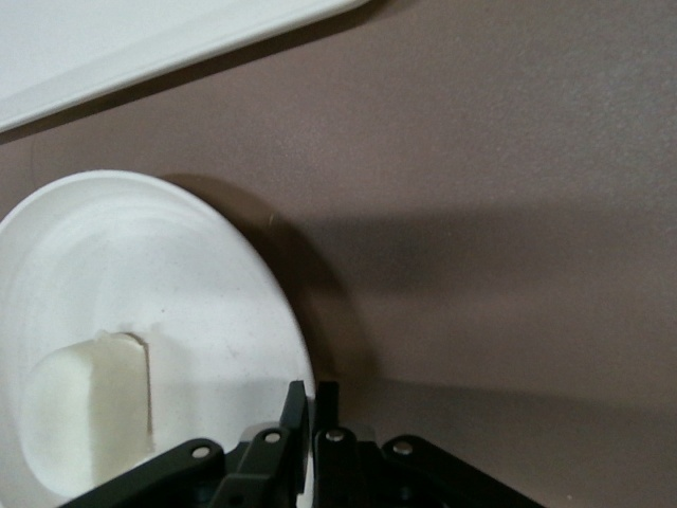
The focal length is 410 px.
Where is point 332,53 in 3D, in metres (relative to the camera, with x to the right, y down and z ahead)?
(-0.003, -0.070, 0.141)

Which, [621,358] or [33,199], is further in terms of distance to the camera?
[33,199]

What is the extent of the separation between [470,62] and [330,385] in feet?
0.394

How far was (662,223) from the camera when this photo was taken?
111 mm

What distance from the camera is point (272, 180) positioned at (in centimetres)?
15.9

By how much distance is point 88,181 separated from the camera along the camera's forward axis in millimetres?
168

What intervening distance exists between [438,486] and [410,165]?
94 millimetres

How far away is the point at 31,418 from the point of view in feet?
0.528

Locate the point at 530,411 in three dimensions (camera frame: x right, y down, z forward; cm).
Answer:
(6.3, 5.2, 13.5)

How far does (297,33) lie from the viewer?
145mm

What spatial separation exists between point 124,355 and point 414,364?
0.131 metres

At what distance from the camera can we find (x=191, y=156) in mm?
173

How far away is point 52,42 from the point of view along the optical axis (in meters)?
0.194

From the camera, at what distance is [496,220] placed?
0.129 meters

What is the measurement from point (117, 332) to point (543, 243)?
0.189 meters

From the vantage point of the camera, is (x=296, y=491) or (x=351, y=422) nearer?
(x=296, y=491)

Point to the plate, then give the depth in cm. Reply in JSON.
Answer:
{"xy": [190, 306], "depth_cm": 17.8}

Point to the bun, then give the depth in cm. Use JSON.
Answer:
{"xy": [90, 409], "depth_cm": 16.1}

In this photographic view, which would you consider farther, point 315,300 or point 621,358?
point 315,300
